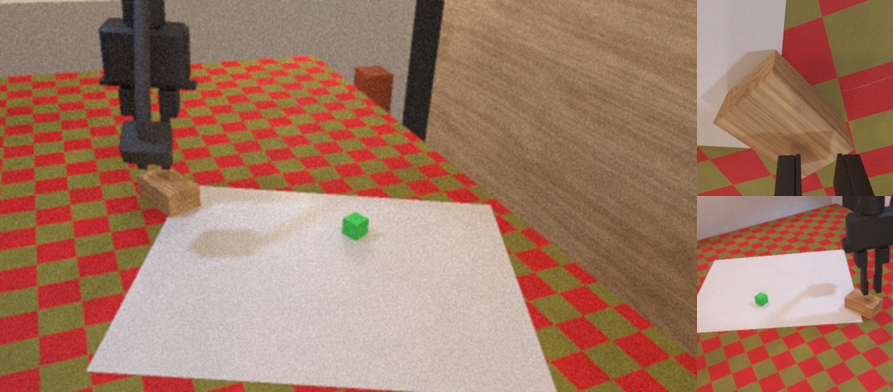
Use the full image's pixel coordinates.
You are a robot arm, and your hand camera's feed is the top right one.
The distance between the lens and the block at (783, 116) is 9 cm.
The segment joining the block at (783, 116) and the spot at pixel (857, 84) has a length of 5 cm.
Along the optical axis, the spot at pixel (739, 161) is offset behind the spot at pixel (778, 69) by 6 cm.
In terms of distance to the camera, between the spot at pixel (712, 37) and the spot at pixel (734, 149) the larger belongs to the spot at pixel (734, 149).
Weighing the spot at pixel (816, 71) against the spot at pixel (757, 88) for camera distance, the nearer is the spot at pixel (757, 88).
